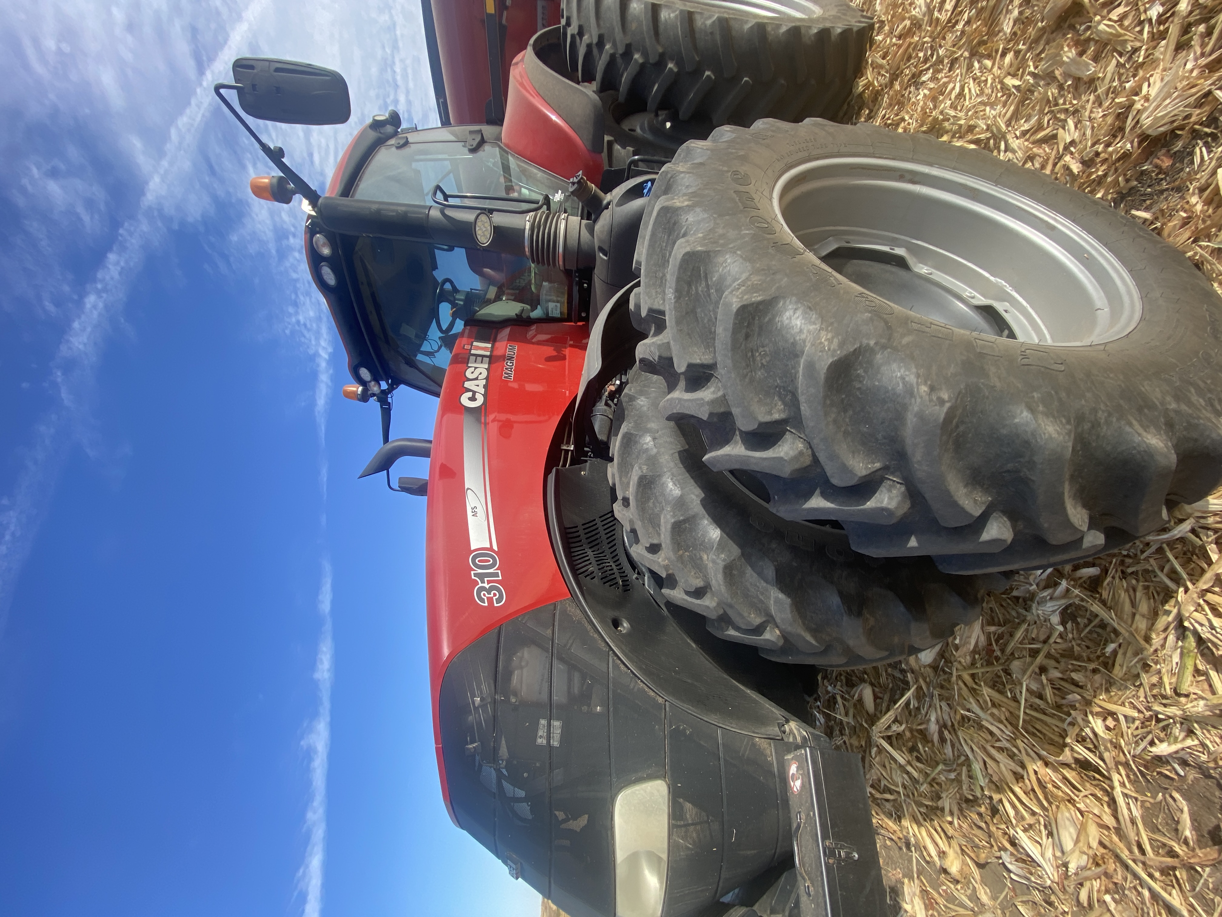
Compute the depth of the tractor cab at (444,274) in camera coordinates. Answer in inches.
131.4
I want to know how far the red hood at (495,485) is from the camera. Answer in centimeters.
269.4
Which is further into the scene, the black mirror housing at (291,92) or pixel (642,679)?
black mirror housing at (291,92)
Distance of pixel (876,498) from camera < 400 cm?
yep
